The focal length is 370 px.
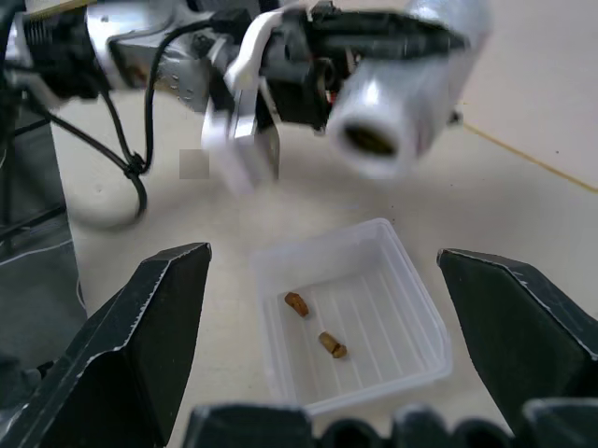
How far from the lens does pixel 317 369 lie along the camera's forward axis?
0.244 meters

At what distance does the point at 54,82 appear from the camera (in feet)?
0.843

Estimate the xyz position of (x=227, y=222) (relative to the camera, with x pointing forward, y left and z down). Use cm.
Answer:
(34.5, 6.2, 0.0)

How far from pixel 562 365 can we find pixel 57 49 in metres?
0.306

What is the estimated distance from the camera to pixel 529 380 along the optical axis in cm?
6.9

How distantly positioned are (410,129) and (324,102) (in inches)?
2.46

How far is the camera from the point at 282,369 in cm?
24.8

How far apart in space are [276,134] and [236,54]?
52 mm

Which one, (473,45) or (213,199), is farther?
(213,199)

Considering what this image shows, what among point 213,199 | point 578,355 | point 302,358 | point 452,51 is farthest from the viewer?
point 213,199

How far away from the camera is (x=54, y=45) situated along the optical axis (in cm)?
24.3

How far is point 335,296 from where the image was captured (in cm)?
27.8

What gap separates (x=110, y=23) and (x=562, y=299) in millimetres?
278

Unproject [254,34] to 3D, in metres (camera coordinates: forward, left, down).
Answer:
(0.190, 0.021, -0.097)

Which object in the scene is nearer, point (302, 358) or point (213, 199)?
point (302, 358)

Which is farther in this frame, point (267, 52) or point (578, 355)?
point (267, 52)

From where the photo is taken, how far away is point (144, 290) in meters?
0.068

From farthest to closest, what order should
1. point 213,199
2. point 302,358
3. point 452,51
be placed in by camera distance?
point 213,199, point 302,358, point 452,51

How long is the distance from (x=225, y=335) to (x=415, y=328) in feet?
0.441

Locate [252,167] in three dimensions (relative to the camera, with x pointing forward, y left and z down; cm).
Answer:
(18.8, 2.1, -2.8)

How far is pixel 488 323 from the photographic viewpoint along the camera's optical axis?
0.080 meters

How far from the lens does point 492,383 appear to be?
3.16 inches
